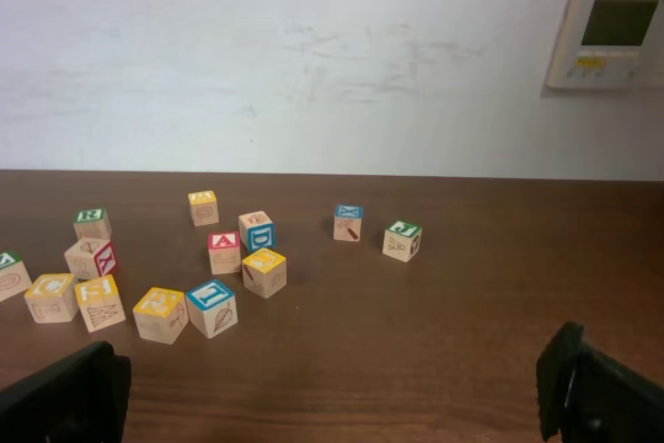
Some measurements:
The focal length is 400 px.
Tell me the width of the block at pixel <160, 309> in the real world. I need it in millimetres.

44 millimetres

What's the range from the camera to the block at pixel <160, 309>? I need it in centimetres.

31.5 centimetres

